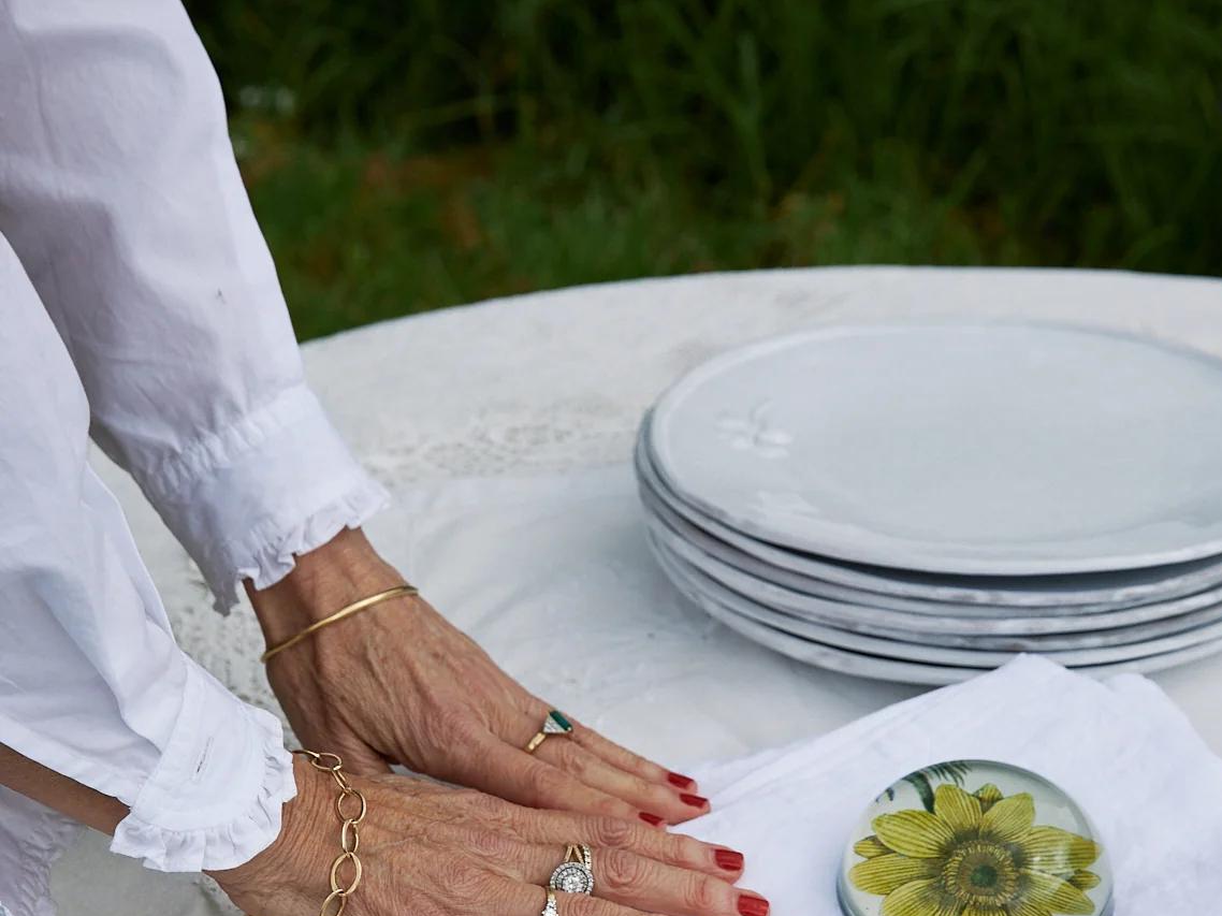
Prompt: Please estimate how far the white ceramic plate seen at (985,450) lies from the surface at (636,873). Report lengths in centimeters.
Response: ~29 cm

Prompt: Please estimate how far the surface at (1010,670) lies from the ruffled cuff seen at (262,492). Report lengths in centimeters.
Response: ~28 cm

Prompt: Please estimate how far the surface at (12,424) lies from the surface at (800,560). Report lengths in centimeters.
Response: ~30 cm

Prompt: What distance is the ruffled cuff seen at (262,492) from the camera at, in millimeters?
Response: ~1056 mm

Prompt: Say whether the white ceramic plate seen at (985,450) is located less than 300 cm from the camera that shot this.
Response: Yes

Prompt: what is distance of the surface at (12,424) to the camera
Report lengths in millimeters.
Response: ~859 mm

